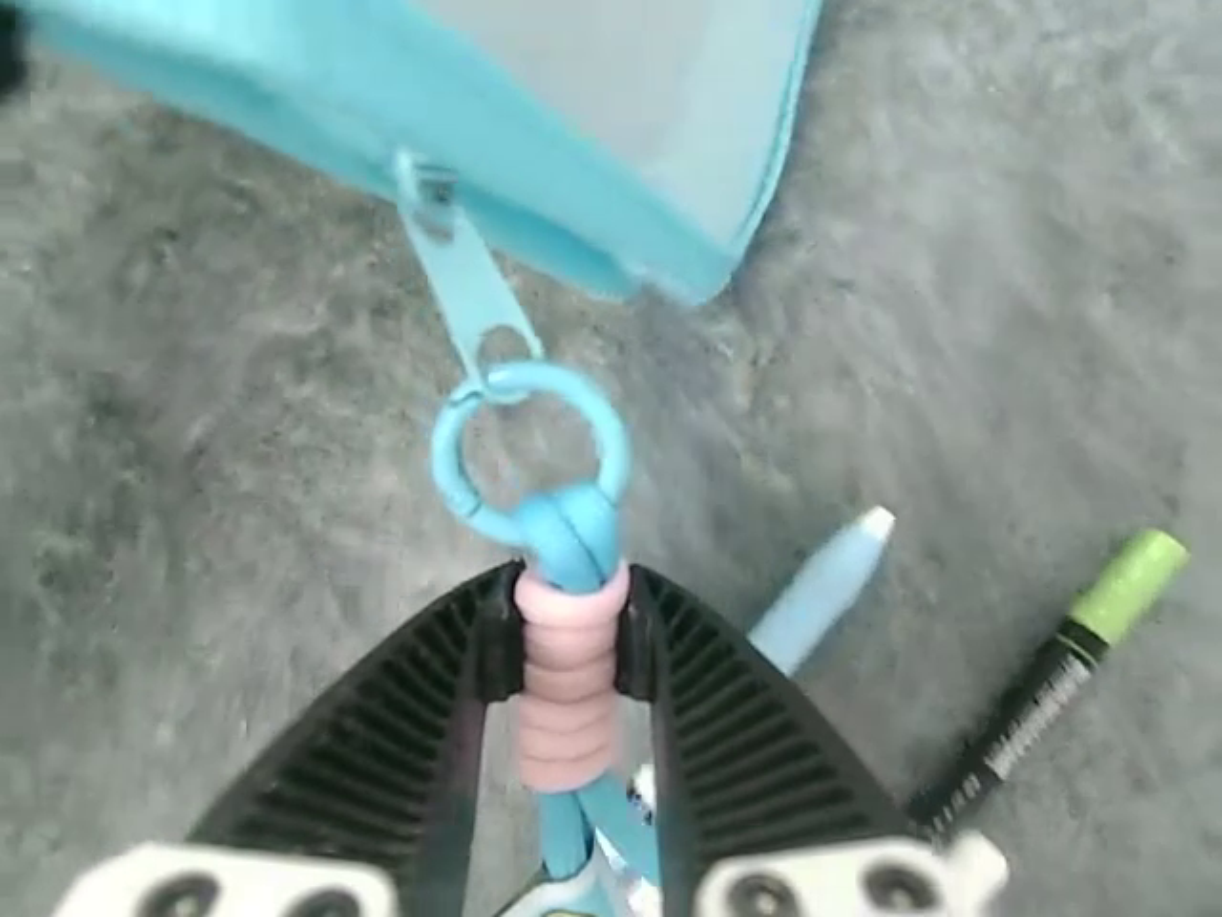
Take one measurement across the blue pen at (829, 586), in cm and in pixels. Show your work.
True size ≈ 1.3 cm
Endpoints: (803, 564), (853, 606)
Apparent size = √((853 - 803)² + (606 - 564)²) = 65 px
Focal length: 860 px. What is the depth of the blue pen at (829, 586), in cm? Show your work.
Depth = focal length × true size / apparent size = 860 × 1.3 / 65 = 17.2 cm
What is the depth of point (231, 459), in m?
0.166
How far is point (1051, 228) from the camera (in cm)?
17.5
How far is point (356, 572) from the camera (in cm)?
17.0
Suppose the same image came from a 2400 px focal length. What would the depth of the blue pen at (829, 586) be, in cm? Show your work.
Depth = focal length × true size / apparent size = 2400 × 1.3 / 65 = 48.0 cm
